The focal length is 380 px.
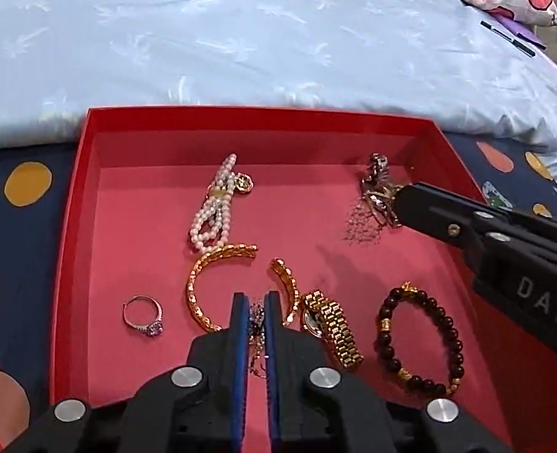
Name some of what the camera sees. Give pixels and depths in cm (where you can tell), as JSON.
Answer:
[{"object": "pale blue quilt", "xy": [194, 7], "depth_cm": 31.9}, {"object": "dark bead bracelet", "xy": [423, 341]}, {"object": "red tray", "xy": [74, 236], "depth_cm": 15.7}, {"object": "gold watch", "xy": [333, 329], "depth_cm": 18.8}, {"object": "gold bangle", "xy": [204, 282]}, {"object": "ring", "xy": [143, 316]}]

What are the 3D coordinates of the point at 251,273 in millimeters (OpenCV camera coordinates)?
(-15, 26, 209)

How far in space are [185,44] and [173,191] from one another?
5.24 inches

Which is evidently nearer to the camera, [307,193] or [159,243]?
[159,243]

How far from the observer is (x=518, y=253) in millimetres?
88

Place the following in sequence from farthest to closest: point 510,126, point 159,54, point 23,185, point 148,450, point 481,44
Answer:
1. point 481,44
2. point 510,126
3. point 159,54
4. point 23,185
5. point 148,450

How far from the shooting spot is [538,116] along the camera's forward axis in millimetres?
379

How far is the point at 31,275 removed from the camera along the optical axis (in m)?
0.18

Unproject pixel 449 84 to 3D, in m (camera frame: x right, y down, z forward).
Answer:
(0.179, -0.143, 0.346)

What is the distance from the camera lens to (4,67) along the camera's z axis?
215 millimetres

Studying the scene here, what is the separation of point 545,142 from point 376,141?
0.30 meters

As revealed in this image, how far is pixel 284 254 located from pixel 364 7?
0.40 metres

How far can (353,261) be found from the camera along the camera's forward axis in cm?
22.9

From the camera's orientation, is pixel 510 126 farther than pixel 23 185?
Yes

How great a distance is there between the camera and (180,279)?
19.6 centimetres

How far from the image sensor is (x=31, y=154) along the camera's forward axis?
0.22 m

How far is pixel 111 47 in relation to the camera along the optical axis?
0.833 ft

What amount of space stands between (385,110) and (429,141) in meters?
0.05
